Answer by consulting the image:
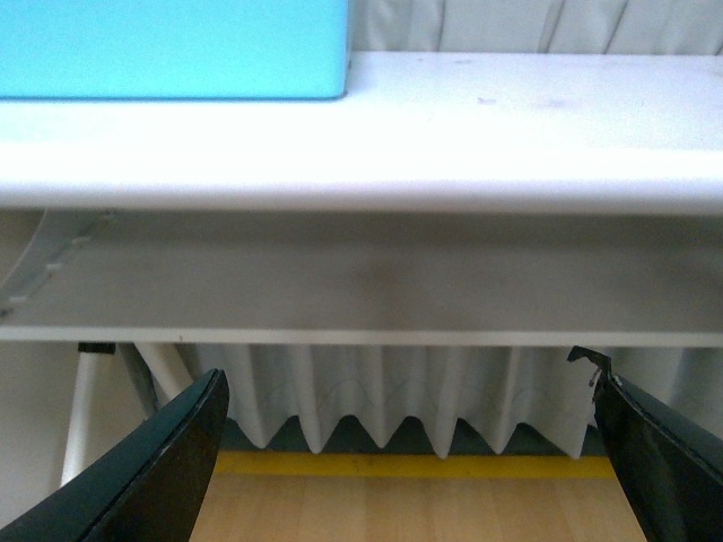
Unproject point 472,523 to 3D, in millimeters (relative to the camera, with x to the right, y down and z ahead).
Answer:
(192, 422, 768)

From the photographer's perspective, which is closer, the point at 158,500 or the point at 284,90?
the point at 158,500

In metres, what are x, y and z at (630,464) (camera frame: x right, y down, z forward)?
(0.052, 0.036, 0.086)

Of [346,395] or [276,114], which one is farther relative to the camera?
[346,395]

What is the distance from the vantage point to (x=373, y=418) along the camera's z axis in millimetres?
849

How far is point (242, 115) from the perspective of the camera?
277 mm

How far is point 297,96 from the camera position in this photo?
1.013 feet

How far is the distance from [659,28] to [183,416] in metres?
0.68

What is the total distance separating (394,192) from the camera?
0.676ft

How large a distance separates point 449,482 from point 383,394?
0.20 meters

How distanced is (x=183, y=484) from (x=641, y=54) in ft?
2.19

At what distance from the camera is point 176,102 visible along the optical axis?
30.0 centimetres

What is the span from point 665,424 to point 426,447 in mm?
842

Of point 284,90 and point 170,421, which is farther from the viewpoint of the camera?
point 284,90

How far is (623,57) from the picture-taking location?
53.5 centimetres

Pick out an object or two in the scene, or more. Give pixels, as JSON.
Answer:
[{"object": "blue box", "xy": [170, 45]}]

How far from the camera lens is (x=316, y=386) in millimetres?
823

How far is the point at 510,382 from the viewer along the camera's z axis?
79.6 cm
